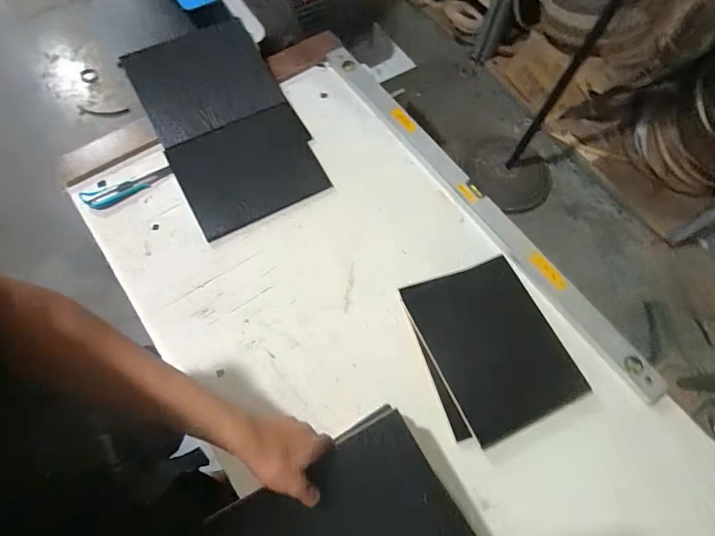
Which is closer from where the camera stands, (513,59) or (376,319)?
(376,319)

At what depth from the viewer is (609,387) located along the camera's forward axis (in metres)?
0.749

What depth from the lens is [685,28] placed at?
1005mm

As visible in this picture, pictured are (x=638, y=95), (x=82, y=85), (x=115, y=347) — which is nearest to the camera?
(x=115, y=347)

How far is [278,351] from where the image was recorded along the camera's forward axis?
74.1cm

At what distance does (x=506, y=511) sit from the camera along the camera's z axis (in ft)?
2.247

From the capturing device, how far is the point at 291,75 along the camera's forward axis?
3.263ft

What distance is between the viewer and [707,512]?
0.650 metres

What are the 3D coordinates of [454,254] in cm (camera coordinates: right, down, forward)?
(18.8, -2.6, 81.9)

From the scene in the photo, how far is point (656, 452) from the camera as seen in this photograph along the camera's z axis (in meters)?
0.698

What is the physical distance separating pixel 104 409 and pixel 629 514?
780mm

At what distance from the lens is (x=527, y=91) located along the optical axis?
6.619 feet

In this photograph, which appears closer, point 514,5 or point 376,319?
point 376,319

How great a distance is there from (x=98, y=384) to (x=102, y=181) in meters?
0.591

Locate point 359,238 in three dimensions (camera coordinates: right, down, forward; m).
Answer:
(0.002, -0.059, 0.835)

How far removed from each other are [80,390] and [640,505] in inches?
32.20

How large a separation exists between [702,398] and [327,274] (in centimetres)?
158.8

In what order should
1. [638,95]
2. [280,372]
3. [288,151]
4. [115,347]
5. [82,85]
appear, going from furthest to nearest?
1. [82,85]
2. [638,95]
3. [288,151]
4. [280,372]
5. [115,347]

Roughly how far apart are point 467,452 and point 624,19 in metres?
1.468

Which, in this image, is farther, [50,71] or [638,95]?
[50,71]

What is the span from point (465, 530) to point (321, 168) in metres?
0.685

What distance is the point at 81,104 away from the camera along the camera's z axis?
6.228 feet

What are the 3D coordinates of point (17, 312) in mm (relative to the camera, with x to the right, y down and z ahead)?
(-320, 42, 377)
